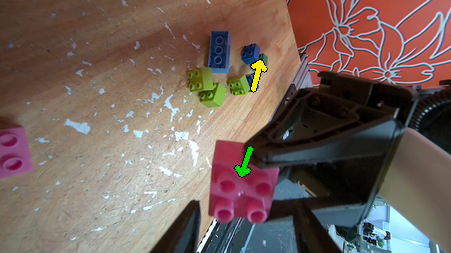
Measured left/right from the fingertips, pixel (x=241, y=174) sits 0.2 cm left.
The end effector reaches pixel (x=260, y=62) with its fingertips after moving 3.3 cm right, 0.2 cm up and 32.8 cm forward.
